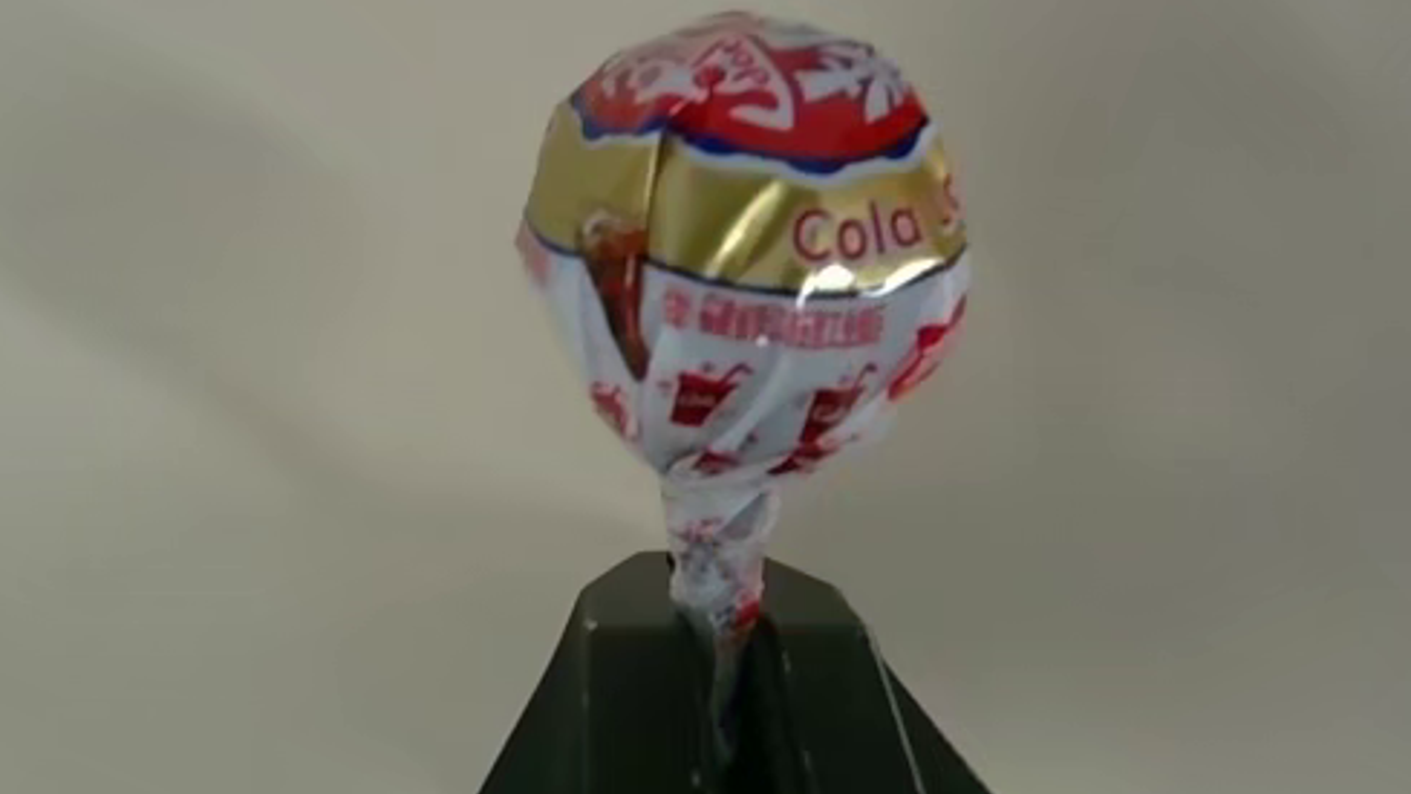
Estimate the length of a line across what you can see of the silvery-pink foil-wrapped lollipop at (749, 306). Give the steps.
Physical size: about 2.5 cm
Endpoints: (586, 381), (959, 211)
Apparent size = sqrt((959 - 586)^2 + (381 - 211)^2) = 410 px
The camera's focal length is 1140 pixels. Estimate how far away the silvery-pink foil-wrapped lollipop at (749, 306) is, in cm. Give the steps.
Distance = focal length * physical size / apparent size = 1140 * 2.5 / 410 = 7.0 cm
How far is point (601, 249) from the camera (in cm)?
7.0
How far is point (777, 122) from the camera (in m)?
0.067
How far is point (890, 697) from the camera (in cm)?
7.2
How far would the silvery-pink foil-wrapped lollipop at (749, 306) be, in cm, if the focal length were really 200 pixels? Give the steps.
Distance = focal length * physical size / apparent size = 200 * 2.5 / 410 = 1.2 cm
